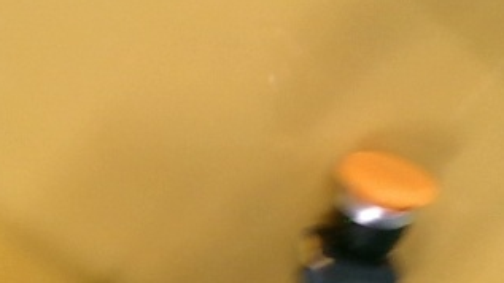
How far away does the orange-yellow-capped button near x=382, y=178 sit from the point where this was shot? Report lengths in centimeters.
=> Around 23.7 cm.
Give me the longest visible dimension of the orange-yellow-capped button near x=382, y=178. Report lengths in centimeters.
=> Roughly 4.0 cm at its longest.
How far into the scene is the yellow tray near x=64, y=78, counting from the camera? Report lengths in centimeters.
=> The yellow tray near x=64, y=78 sits about 24.5 cm away.
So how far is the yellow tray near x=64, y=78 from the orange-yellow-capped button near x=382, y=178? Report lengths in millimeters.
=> That's roughly 131 mm.
